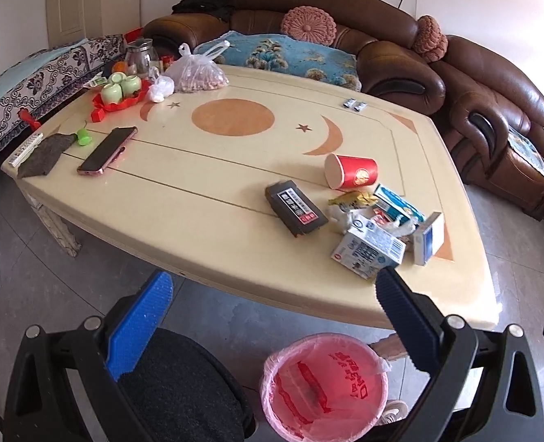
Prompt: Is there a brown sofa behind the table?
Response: Yes, there is a brown sofa behind the table.

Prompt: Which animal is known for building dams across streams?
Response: The beaver is known for building dams across streams.

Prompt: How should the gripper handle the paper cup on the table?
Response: It should grasp the cup gently, as too much force could crush its thin paper wall.

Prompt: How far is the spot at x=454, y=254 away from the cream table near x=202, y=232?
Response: about 0.451 m

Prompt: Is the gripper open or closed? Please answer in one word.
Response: Open

